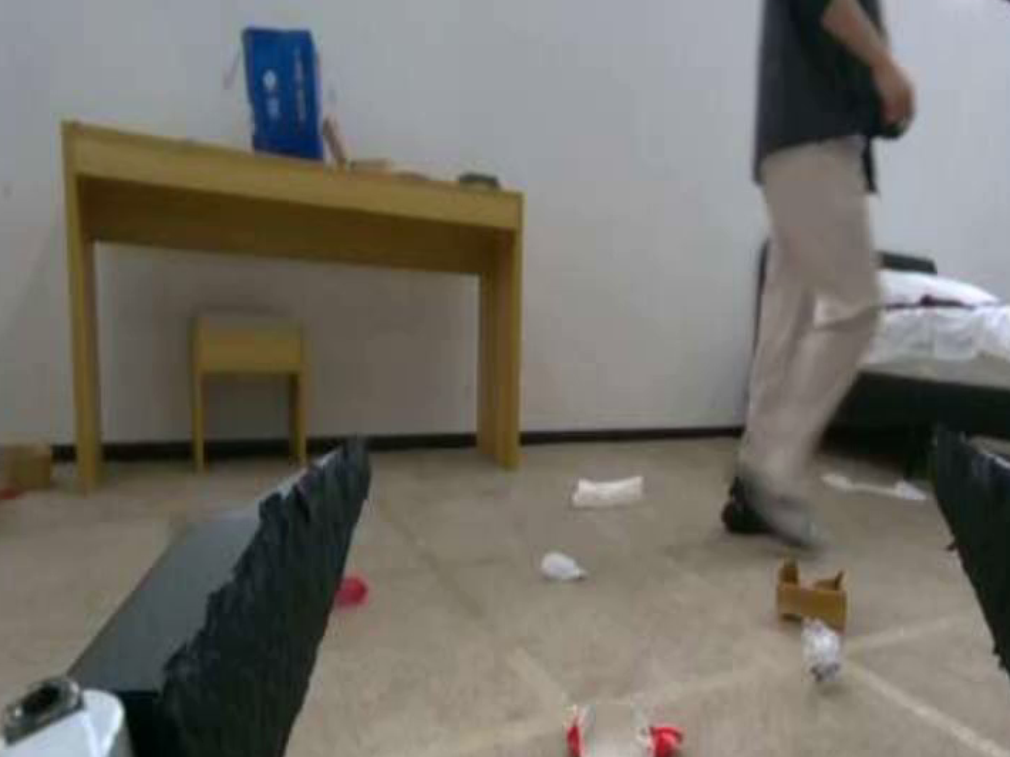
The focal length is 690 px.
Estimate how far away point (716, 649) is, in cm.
129.4
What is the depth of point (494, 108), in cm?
290.6
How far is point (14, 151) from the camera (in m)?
2.169
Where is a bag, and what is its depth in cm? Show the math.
Pixel: (280, 86)
Opposite edges: (248, 96), (317, 91)
Span in the image = sqrt((317 - 248)^2 + (96 - 91)^2) = 69 px
Actual span: about 20.6 cm
Depth = focal length * actual span / span in the image = 690 * 20.6 / 69 = 206.0 cm
